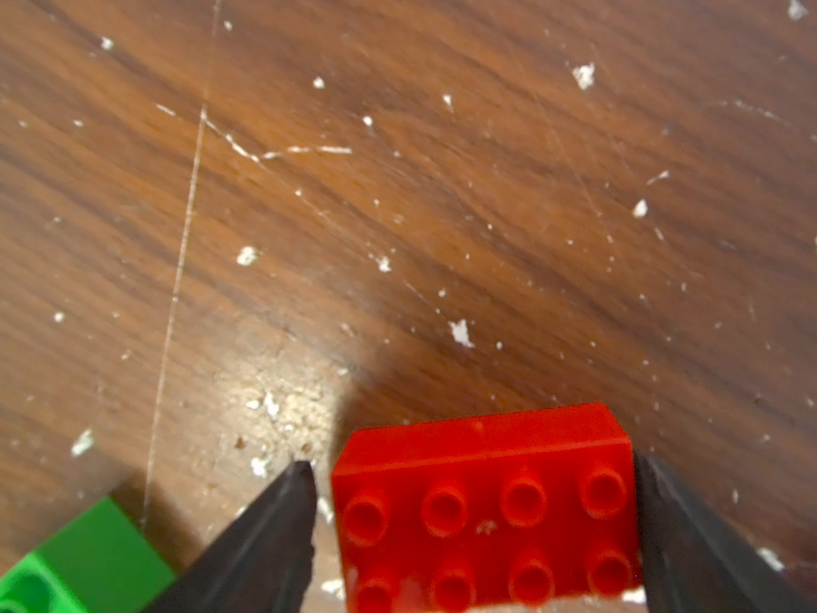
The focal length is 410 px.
Teleop check: in the wrist view, should I jog up or down to line up with the green toy brick @ x=94, y=572, and how far? Tell me briefly.
1.2 cm down in the wrist view.
Estimate the distance between the fingertips and the long red lego brick @ x=485, y=510. Tell me briefly.
roughly 1.7 cm
How much lateral travel brings the tool tip in line with the green toy brick @ x=94, y=572? Tell me briefly.
About 8.2 cm left, I think.
